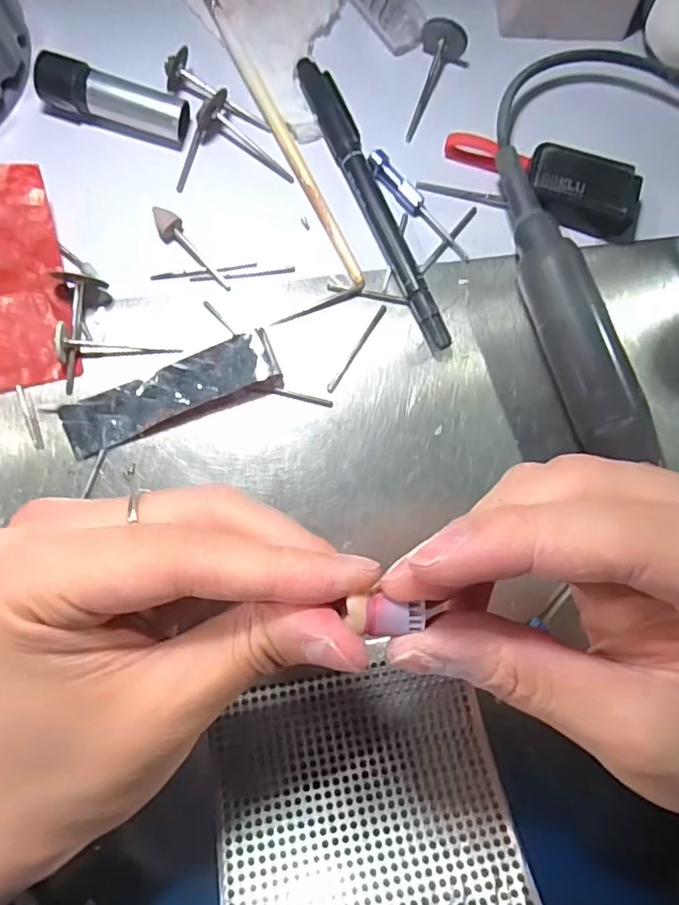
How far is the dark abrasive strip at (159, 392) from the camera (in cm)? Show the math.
Edges: (65, 434), (275, 354)
True size across the line of sight ≈ 8.8 cm
Size in pixels = √((275 - 65)² + (434 - 354)²) = 225 px
Focal length ≈ 570 px
Distance = focal length · true size / size in pixels = 570 · 8.8 / 225 = 22.3 cm
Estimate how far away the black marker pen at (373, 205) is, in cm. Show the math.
Edges: (306, 57), (442, 350)
True size across the line of sight ≈ 13.8 cm
Size in pixels = √((442 - 306)² + (350 - 57)²) = 323 px
Distance = focal length · true size / size in pixels = 570 · 13.8 / 323 = 24.4 cm
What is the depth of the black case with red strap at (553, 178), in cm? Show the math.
Edges: (443, 152), (640, 208)
True size across the line of sight ≈ 9.0 cm
Size in pixels = √((640 - 443)² + (208 - 152)²) = 205 px
Distance = focal length · true size / size in pixels = 570 · 9.0 / 205 = 25.0 cm
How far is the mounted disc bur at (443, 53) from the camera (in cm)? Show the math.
Edges: (429, 19), (410, 142)
True size across the line of sight ≈ 5.6 cm
Size in pixels = √((429 - 410)² + (142 - 19)²) = 124 px
Distance = focal length · true size / size in pixels = 570 · 5.6 / 124 = 25.7 cm
